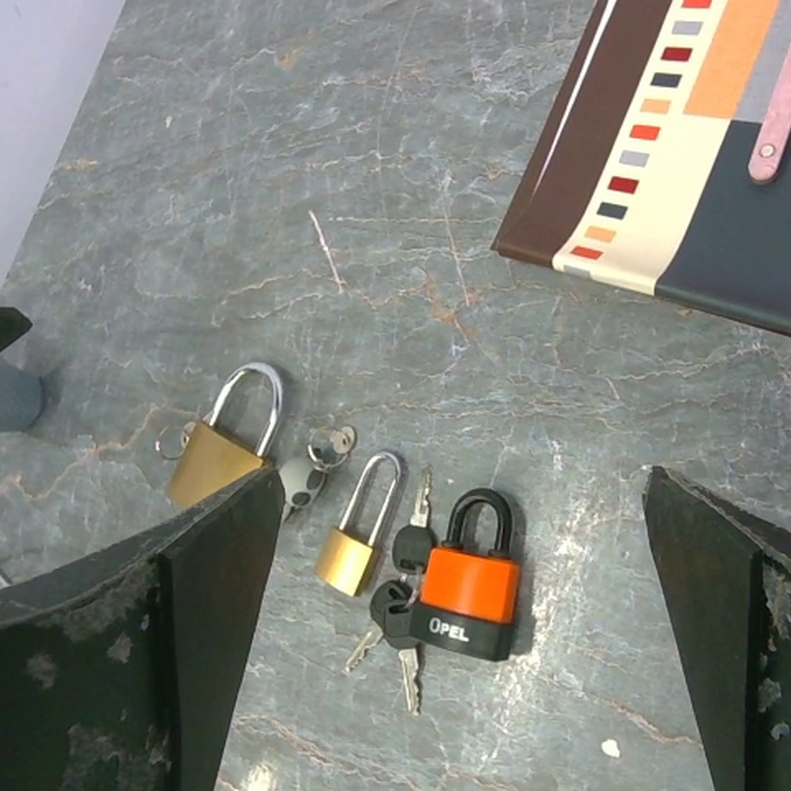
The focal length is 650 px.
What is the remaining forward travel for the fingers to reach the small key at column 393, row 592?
2.1 inches
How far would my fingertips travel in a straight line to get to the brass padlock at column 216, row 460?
10.9 inches
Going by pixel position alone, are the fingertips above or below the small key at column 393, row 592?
Above
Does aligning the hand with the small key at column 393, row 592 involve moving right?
No
